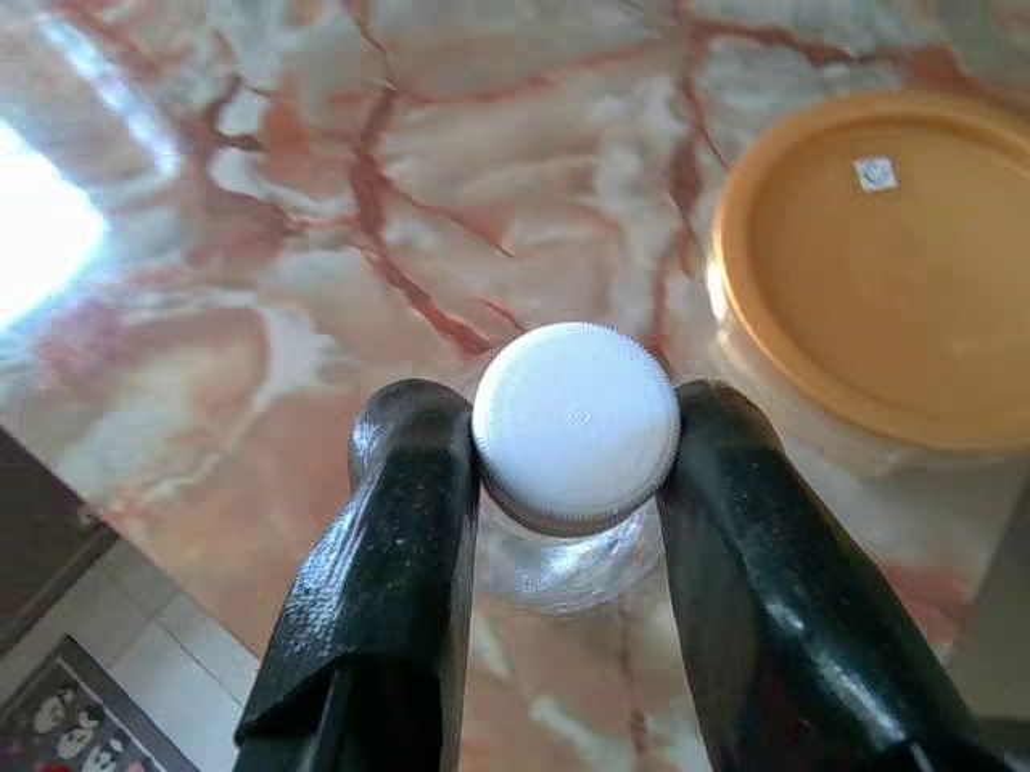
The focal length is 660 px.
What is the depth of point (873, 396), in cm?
17.1
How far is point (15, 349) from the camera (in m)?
0.27
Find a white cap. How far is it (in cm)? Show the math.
Location: (573, 409)
Edge pixels: (549, 325), (604, 528)
Size in the image = √((604 - 549)² + (528 - 325)²) = 210 px
Actual size ≈ 2.9 cm
Depth = focal length × actual size / size in the image = 660 × 2.9 / 210 = 9.1 cm
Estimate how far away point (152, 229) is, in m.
0.28
